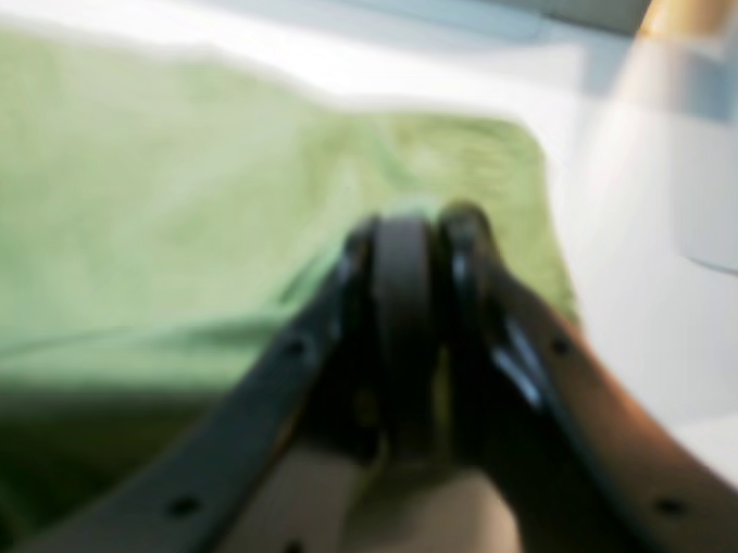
**How much more remote from the camera is the point at (701, 280) than the point at (672, 417)?
a) 12.3 centimetres
b) 7.4 centimetres
c) 4.4 centimetres
d) 2.7 centimetres**
b)

**what depth is the point at (357, 77) at
a) 54.7 centimetres
b) 28.5 centimetres**
a)

**please estimate depth for the point at (561, 78)
a) 205.3 centimetres
b) 30.4 centimetres
c) 57.4 centimetres
d) 108.6 centimetres**
c)

**Camera distance of the point at (241, 431)?
a) 27.5 centimetres
b) 13.9 centimetres
c) 7.0 centimetres
d) 54.5 centimetres**
c)

